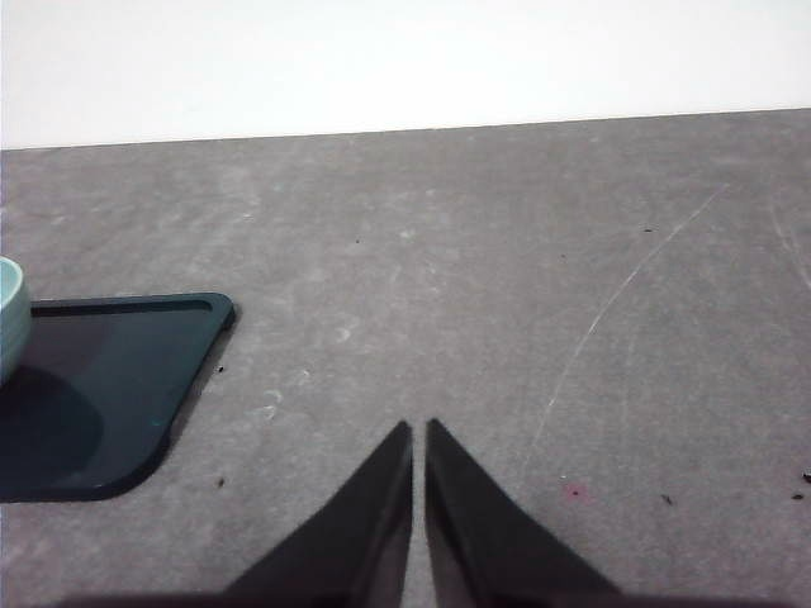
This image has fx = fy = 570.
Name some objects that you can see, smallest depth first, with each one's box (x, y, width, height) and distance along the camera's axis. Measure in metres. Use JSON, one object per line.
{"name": "light green bowl", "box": [0, 257, 32, 128], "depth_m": 0.301}
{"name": "black tray", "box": [0, 294, 234, 208], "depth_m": 0.320}

